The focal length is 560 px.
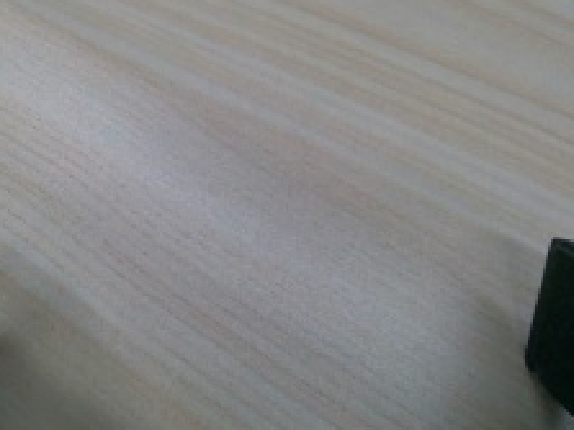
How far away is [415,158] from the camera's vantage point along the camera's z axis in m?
0.120

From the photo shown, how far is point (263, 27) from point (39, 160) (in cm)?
6.0

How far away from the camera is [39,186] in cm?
10.5

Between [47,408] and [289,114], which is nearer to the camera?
[47,408]

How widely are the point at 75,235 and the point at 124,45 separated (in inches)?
1.91

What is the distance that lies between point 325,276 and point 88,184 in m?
0.049

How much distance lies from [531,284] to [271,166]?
5.3 cm

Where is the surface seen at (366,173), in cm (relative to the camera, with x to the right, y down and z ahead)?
(1.6, -0.8, 11.7)

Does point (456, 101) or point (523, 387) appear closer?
point (523, 387)

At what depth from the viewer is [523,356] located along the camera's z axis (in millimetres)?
105

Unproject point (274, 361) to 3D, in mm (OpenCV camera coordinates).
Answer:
(-2, 25, 97)

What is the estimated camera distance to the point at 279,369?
9.6 cm

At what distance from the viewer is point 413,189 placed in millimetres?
117

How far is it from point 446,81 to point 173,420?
0.305 ft

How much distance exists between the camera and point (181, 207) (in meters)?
0.107

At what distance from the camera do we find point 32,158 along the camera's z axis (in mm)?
107

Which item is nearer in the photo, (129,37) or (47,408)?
(47,408)

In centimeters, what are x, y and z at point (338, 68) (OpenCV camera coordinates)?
(1.1, -3.3, 12.9)

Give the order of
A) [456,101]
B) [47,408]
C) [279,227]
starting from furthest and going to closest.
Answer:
1. [456,101]
2. [279,227]
3. [47,408]

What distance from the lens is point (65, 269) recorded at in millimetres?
98

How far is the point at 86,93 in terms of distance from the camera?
0.116 metres

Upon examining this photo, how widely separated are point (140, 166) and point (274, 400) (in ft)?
0.169

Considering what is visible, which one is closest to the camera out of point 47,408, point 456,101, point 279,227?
point 47,408
